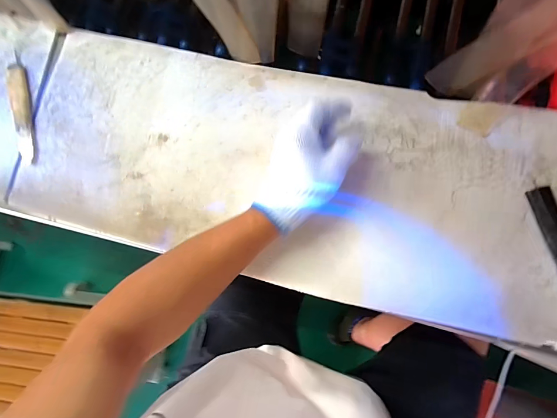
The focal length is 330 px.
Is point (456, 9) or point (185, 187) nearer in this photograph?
point (185, 187)

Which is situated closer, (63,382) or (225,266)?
(63,382)

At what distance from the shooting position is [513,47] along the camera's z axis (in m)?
0.353

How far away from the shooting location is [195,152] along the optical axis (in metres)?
0.482

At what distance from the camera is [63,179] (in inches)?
19.44

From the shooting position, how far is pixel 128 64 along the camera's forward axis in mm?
513

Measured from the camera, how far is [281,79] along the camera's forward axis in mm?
486

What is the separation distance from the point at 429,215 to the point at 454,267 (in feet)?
0.238

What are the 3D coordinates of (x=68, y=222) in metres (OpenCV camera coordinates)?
(-0.316, 0.021, 0.490)

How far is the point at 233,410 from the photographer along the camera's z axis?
317 mm

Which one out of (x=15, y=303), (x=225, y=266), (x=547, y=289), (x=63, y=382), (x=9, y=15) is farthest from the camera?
(x=15, y=303)

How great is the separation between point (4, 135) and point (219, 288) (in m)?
0.691

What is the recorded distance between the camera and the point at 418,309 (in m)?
0.428

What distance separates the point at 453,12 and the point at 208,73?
1.300ft

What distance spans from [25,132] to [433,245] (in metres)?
0.620

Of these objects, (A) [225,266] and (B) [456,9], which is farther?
(B) [456,9]

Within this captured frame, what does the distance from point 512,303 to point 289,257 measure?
28.0cm

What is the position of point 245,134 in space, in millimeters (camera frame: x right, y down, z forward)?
(-49, -108, 479)

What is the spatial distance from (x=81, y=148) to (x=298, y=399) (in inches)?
18.18

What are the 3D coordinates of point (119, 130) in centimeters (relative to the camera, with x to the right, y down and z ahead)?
(-24.1, -11.8, 49.5)

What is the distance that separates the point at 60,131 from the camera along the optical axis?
20.01 inches

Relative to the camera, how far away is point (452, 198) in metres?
0.441

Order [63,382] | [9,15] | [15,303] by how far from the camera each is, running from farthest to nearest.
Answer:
[15,303]
[9,15]
[63,382]
